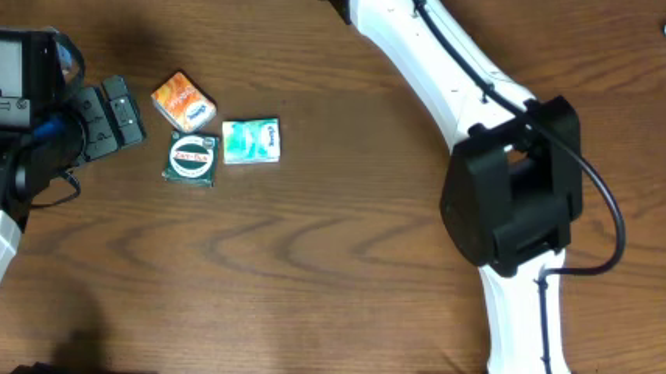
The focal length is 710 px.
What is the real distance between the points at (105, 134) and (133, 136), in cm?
2.9
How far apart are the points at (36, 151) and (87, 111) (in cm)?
14.3
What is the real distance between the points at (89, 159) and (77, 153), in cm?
2.4
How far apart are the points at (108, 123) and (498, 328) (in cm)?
39.8
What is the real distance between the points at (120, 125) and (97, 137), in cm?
2.7
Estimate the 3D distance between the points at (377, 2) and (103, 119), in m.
0.264
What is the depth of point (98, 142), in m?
0.650
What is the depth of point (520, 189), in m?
0.547
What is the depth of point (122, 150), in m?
0.660
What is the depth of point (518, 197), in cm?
54.4
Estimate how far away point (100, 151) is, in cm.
65.1
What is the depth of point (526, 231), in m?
0.540
